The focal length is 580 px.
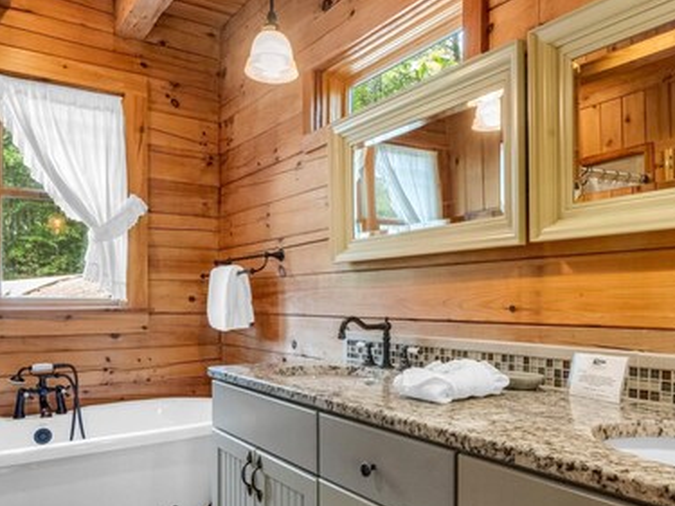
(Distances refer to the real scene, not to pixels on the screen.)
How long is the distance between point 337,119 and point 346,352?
97cm

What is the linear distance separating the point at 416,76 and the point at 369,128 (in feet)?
0.84

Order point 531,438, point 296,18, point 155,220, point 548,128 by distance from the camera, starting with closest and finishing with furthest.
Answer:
point 531,438
point 548,128
point 296,18
point 155,220

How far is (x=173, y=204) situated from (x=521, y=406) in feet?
9.03

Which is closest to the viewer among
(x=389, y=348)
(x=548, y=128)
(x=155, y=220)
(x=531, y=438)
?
(x=531, y=438)

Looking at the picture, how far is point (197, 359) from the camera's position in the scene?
3578 millimetres

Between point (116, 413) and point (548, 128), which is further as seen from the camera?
point (116, 413)

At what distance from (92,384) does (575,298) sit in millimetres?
2706

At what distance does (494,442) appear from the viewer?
0.96 meters

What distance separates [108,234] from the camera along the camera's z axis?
3267 millimetres

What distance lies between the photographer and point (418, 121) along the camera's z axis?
204 centimetres

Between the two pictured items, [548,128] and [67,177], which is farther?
[67,177]

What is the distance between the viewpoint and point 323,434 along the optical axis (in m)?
1.43

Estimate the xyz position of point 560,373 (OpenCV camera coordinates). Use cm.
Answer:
(61, 33, 152)

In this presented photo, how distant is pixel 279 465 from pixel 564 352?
85cm

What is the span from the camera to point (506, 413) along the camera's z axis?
1206mm

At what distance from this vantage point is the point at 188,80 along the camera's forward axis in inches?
145

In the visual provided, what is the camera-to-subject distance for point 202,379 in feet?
11.8

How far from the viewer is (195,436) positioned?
2535 mm

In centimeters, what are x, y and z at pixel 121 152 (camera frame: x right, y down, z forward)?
(-121, -56, 340)

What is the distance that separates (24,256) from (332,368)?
6.54ft

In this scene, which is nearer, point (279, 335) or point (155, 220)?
point (279, 335)

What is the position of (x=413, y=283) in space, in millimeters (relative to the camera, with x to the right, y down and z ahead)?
(278, 114, 2088)
